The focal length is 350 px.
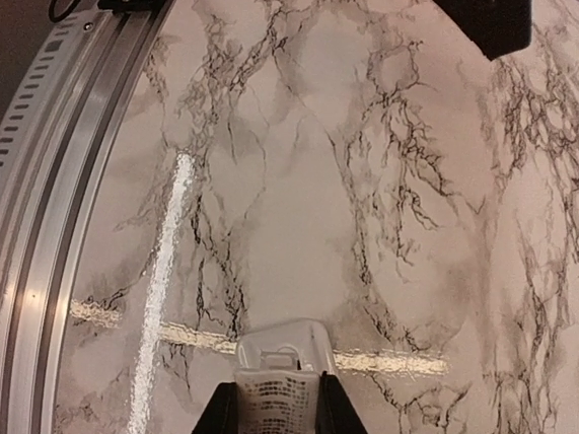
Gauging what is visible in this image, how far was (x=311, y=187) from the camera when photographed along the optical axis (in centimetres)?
21.6

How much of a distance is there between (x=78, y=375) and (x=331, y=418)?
6.85 inches

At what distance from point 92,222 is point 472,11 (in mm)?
225

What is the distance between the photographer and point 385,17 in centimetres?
27.5

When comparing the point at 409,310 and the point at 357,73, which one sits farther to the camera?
the point at 357,73

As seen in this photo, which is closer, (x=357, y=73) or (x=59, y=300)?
(x=59, y=300)

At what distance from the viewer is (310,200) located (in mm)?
213

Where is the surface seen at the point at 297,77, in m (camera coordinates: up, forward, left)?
(0.102, 0.244, -0.007)

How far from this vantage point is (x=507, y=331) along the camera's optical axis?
0.193 m

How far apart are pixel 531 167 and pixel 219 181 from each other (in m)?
0.241

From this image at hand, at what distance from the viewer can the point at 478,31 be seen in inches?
3.13

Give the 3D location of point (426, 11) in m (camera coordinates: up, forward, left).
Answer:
(0.199, 0.285, -0.136)

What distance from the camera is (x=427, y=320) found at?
0.635 feet

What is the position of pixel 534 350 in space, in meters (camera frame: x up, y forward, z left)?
(-0.091, 0.189, -0.171)

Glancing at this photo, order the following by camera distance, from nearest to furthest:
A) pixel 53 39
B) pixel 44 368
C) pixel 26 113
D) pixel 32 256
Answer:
pixel 44 368 < pixel 32 256 < pixel 26 113 < pixel 53 39

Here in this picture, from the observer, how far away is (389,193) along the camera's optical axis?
8.59 inches

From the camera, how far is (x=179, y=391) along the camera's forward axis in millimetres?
173

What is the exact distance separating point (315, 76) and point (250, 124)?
0.064m

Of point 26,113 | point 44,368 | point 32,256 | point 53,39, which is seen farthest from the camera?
point 53,39

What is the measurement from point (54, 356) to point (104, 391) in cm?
4.1

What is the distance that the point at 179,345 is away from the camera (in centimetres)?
18.1

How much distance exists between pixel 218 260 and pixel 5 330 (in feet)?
0.523

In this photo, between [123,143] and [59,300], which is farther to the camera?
[123,143]
